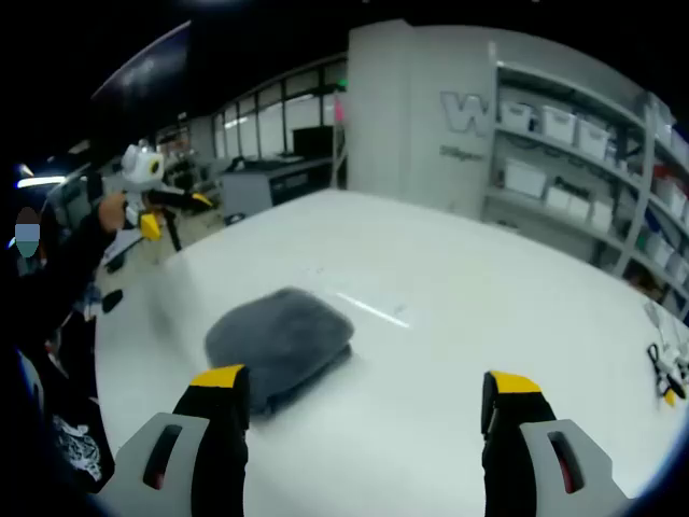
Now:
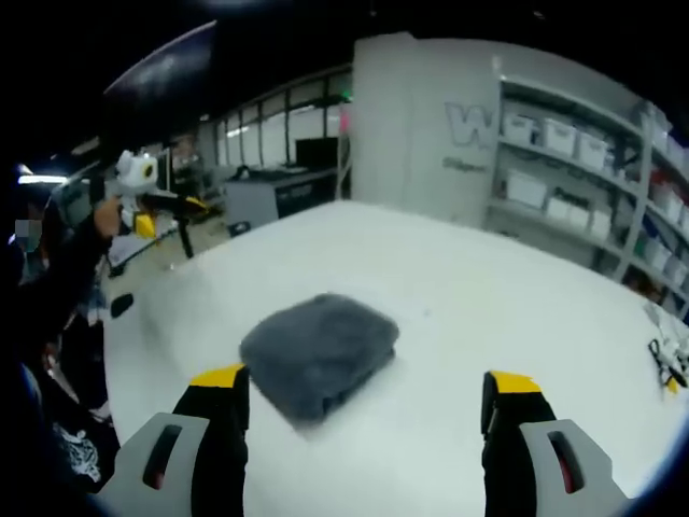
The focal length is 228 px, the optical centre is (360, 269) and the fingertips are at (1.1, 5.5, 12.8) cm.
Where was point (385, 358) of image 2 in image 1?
[340, 356]
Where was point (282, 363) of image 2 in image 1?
[237, 359]
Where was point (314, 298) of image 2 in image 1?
[276, 293]
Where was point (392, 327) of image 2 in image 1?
[345, 326]
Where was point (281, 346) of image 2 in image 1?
[238, 341]
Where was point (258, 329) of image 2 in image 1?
[221, 323]
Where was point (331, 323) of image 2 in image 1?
[286, 319]
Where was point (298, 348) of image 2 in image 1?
[253, 344]
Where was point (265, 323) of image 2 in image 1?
[227, 317]
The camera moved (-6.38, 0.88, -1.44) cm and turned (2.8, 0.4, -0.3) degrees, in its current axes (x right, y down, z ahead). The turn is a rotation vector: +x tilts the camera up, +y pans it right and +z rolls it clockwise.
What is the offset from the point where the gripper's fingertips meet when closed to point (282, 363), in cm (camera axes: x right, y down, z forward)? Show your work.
Match in image 1: (237, 359)
Lens distortion: too large to triangulate
Depth ≈ 24.8 cm
Right of the camera ≈ -9.4 cm
Down from the camera ≈ 11.3 cm
Offset = (right, down, depth) - fingertips = (-9.4, 11.3, 24.8) - (1.1, 5.5, 12.8) = (-10.5, 5.8, 12.0) cm
Between the fingers? no
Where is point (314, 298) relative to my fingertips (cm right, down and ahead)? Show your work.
Match in image 1: (276, 293)
Lens distortion: too large to triangulate
Depth ≈ 37.5 cm
Right of the camera = (x - centre x) × depth / focal length = (314 - 360) × 37.5 / 228 = -7.6 cm
Down from the camera = (y - centre y) × depth / focal length = (298 - 269) × 37.5 / 228 = 4.8 cm
Offset = (right, down, depth) - fingertips = (-7.6, 4.8, 37.5) - (1.1, 5.5, 12.8) = (-8.7, -0.7, 24.7) cm
Between the fingers? no
